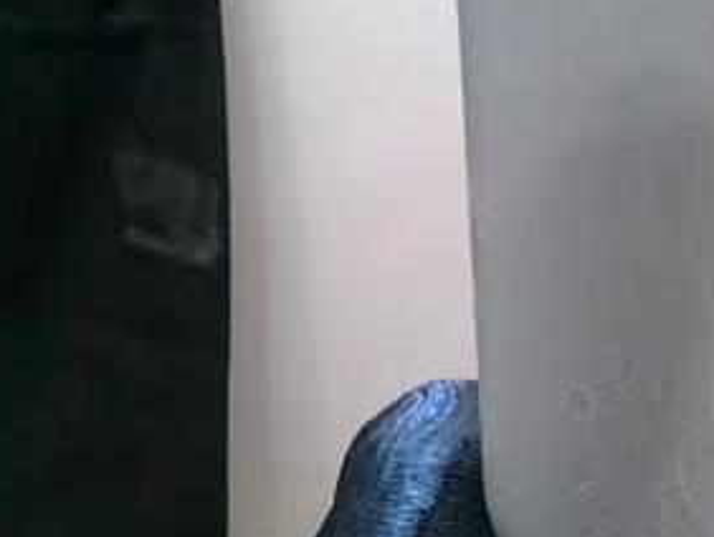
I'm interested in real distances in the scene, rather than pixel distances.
spatial distance the point at (x=115, y=6) to the point at (x=494, y=295) ... 53.2 cm
sensor-to-point at (x=115, y=6) distance ... 55.9 cm
lens-to-point at (x=360, y=145) distance ... 61.4 cm
depth of the point at (x=629, y=300) ... 5.5 cm
